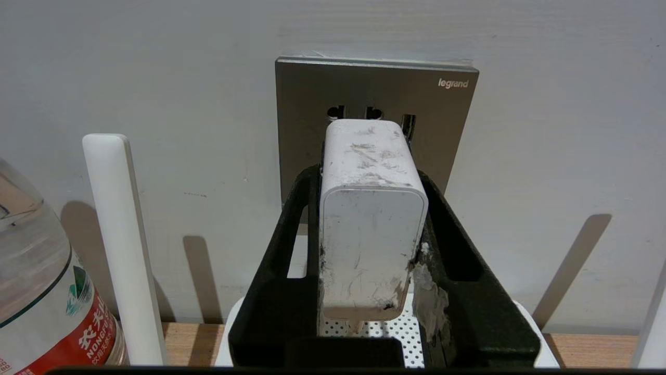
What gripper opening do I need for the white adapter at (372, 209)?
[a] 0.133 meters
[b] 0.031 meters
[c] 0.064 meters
b
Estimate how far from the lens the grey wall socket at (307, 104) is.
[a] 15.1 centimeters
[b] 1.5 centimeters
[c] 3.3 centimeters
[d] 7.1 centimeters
a
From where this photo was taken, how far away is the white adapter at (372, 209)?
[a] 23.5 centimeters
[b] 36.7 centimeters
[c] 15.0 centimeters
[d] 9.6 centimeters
d
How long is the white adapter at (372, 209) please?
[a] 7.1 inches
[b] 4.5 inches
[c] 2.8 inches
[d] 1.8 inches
c
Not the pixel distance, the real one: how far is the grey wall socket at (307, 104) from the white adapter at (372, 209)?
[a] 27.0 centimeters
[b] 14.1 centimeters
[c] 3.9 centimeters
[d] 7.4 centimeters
d
